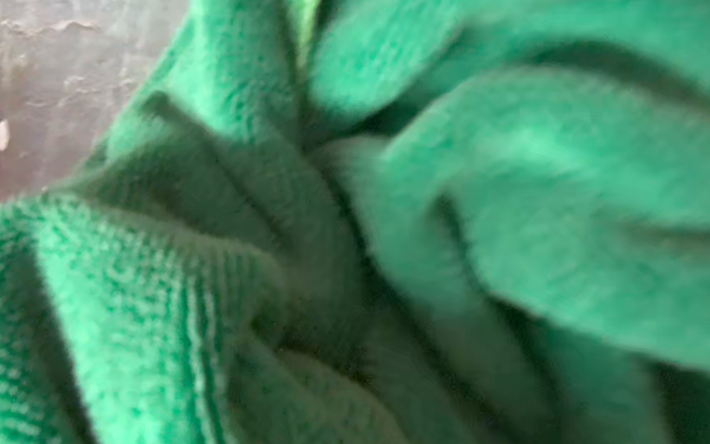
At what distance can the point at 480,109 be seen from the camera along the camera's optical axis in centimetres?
7.7

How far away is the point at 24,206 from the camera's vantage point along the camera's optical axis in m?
0.068

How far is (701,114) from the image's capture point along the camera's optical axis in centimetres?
7.1

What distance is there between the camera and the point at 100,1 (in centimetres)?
14.4

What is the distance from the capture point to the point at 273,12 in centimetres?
9.0

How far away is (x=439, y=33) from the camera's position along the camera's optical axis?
8.0cm

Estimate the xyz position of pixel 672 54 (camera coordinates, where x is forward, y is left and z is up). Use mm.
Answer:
(72, -35, 18)

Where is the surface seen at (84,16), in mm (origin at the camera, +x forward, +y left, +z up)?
(146, 74, 52)

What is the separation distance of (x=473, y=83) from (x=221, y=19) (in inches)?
1.54

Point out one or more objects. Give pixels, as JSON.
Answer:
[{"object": "bunched cloth", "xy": [519, 221]}]

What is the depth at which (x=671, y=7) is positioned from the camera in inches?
2.84

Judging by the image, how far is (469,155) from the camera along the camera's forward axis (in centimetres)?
7.9

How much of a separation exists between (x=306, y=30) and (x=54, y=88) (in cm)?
9.7
